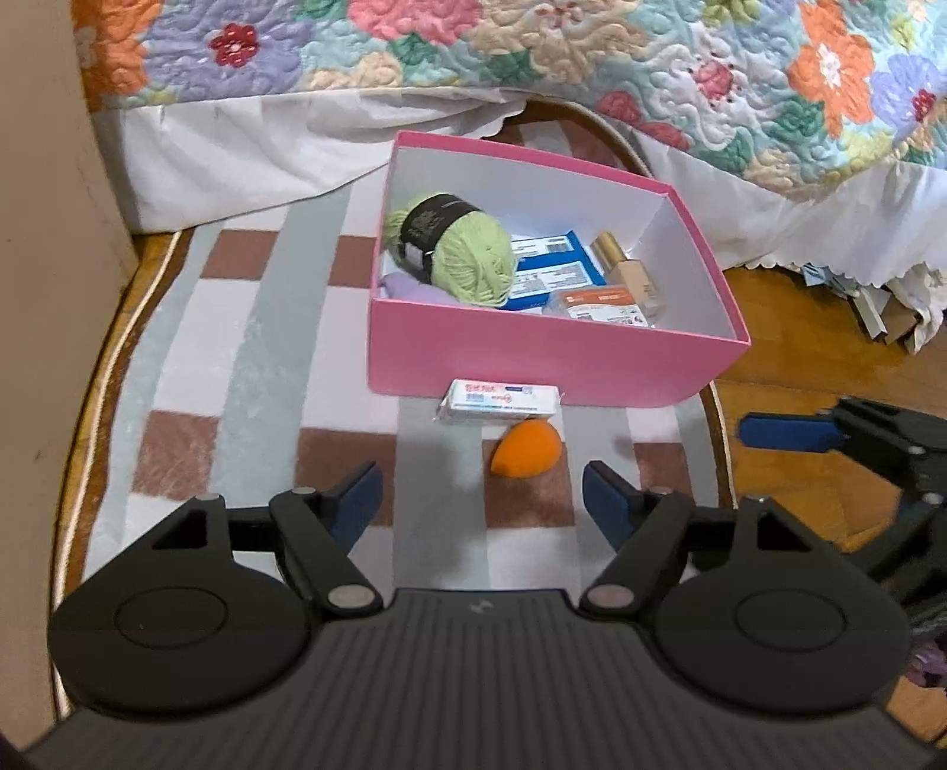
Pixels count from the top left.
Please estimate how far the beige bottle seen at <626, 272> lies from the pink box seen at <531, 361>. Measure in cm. Around 18.8 centimeters, point to point.
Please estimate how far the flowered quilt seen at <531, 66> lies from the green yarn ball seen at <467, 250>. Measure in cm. Around 21.3 centimeters, point to point.
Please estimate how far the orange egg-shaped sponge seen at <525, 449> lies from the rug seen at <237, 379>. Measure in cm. Around 22.3 centimeters, point to point.
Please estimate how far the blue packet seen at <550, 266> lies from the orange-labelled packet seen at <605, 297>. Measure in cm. Around 6.4 centimeters, point to point.
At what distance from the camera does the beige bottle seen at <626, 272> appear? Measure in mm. Its depth is about 417 millimeters.
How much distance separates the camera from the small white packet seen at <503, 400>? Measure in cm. 30.1 centimeters.
